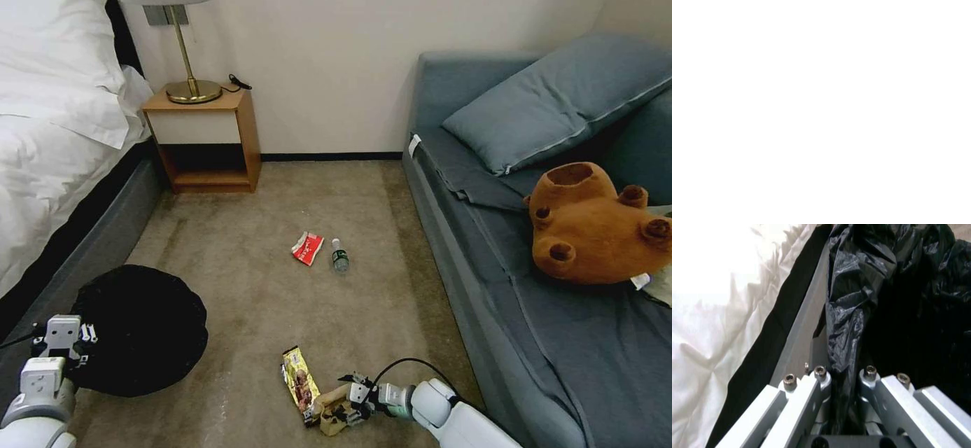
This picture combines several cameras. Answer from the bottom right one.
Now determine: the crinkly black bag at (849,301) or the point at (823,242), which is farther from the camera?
point at (823,242)
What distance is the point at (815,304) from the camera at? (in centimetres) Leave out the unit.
74.0
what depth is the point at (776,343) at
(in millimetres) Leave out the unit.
514
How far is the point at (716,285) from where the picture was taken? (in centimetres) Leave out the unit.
29.8
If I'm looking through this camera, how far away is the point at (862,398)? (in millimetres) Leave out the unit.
102
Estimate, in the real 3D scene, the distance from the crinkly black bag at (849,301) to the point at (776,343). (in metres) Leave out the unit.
0.438
